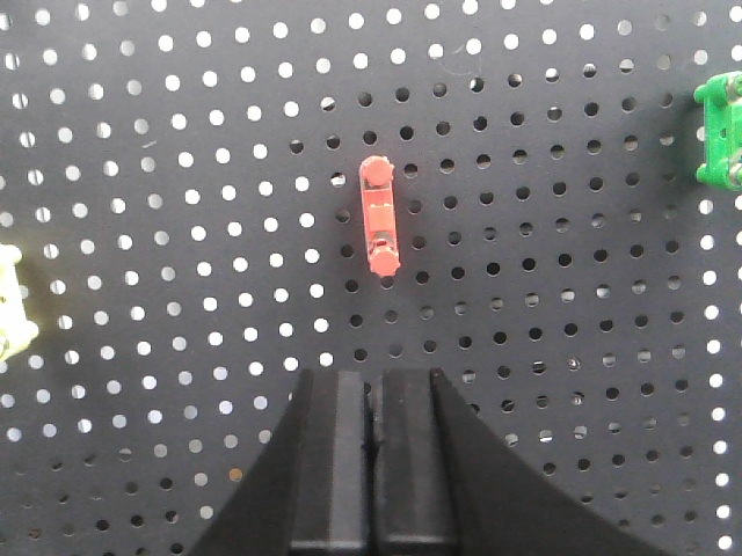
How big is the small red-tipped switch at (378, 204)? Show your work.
Real size ≈ 4.7 cm
Edges: (375, 156), (383, 275)
Size in pixels = √((383 - 375)² + (275 - 156)²) = 119 px
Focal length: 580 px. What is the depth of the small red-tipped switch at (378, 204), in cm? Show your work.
Distance = focal length · real size / size in pixels = 580 · 4.7 / 119 = 22.9 cm
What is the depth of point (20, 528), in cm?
27.4
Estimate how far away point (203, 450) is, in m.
0.27
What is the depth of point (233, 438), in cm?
26.9
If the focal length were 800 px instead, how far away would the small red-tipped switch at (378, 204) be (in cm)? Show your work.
Distance = focal length · real size / size in pixels = 800 · 4.7 / 119 = 31.6 cm
